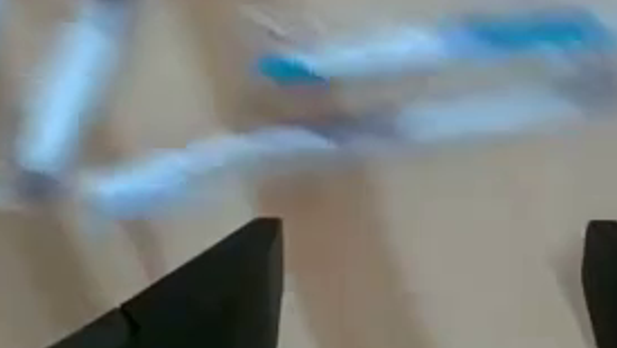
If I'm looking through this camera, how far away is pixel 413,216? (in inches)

10.0 inches.

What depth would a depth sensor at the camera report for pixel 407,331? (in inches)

10.2 inches.

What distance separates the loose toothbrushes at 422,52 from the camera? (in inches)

9.8 inches.

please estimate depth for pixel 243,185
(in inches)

10.0 inches.

